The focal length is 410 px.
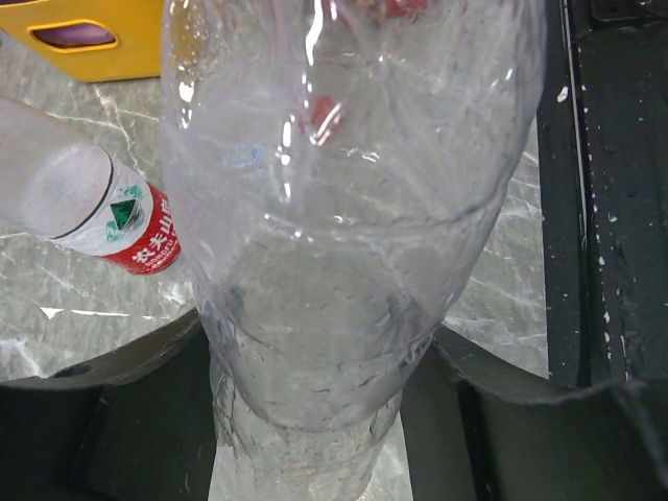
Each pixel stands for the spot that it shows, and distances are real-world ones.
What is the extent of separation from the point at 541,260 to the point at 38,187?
310 mm

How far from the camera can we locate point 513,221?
29.9cm

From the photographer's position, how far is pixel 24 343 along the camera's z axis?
36.8cm

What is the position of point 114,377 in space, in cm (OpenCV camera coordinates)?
(-3.8, 2.2, 7.1)

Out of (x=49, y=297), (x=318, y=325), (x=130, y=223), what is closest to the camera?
(x=318, y=325)

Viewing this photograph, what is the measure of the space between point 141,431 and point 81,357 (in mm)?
335

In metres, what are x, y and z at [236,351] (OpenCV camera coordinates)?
(-0.024, 0.025, 0.103)

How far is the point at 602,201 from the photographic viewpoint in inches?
11.31

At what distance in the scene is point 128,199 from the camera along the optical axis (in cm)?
24.8

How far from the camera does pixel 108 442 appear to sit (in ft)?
0.205

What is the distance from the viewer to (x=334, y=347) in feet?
0.316

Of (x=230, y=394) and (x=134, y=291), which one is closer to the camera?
(x=230, y=394)

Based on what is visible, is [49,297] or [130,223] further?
[49,297]

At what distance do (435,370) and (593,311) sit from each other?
0.777 ft

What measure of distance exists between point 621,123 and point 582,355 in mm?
175

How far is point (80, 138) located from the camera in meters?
0.227

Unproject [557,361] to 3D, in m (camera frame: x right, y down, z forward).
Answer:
(0.149, 0.072, 0.268)

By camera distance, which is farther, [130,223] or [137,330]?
[137,330]

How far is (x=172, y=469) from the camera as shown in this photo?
88 mm

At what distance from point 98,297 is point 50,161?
0.627 feet

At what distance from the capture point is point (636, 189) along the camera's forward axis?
0.932 feet

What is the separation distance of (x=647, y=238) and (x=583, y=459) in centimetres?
29.9

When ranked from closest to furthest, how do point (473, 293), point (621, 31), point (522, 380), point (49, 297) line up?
point (522, 380)
point (473, 293)
point (621, 31)
point (49, 297)
